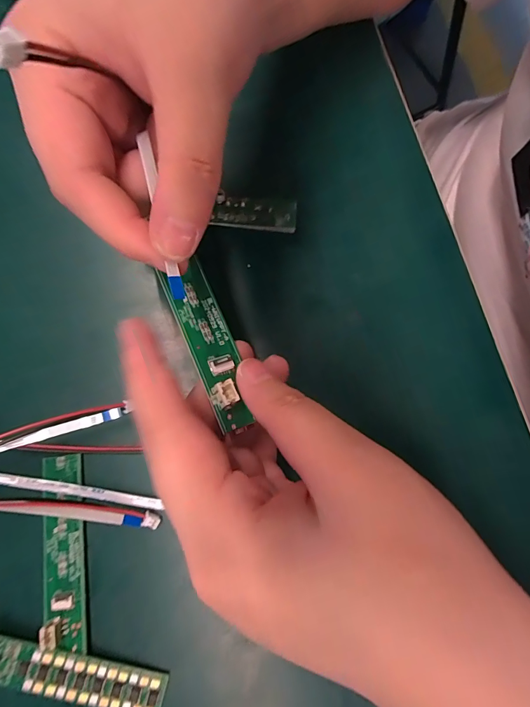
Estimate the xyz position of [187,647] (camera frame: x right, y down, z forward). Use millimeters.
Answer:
(-34, 128, 166)

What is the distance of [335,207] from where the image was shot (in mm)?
215

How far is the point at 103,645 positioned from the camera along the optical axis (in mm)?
163

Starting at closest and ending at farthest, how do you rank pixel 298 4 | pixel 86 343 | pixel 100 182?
pixel 100 182
pixel 298 4
pixel 86 343

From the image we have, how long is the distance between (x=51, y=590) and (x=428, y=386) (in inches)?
8.09

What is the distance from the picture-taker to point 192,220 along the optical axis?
0.117m

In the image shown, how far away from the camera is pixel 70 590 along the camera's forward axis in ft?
0.539

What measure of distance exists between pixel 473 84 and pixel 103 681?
3.704 feet

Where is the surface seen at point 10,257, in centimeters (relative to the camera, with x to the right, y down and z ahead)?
(-13.7, -5.2, 20.6)

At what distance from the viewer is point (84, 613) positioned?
164 mm

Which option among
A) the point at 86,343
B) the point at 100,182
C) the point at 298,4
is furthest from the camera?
the point at 86,343

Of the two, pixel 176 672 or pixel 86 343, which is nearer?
pixel 176 672

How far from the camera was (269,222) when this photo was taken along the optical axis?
0.612 feet

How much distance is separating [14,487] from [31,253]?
121 mm

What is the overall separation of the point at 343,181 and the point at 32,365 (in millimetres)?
195

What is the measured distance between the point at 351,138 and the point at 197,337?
160 millimetres

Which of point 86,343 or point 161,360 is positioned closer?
point 161,360

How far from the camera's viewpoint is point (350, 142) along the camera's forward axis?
0.219m

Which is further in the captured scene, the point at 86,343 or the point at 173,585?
the point at 86,343

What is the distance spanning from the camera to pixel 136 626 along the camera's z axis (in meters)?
0.166

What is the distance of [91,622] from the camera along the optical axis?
16.4 centimetres

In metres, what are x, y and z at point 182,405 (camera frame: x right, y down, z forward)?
(-0.023, 0.015, 0.108)

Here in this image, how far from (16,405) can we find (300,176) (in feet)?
0.619
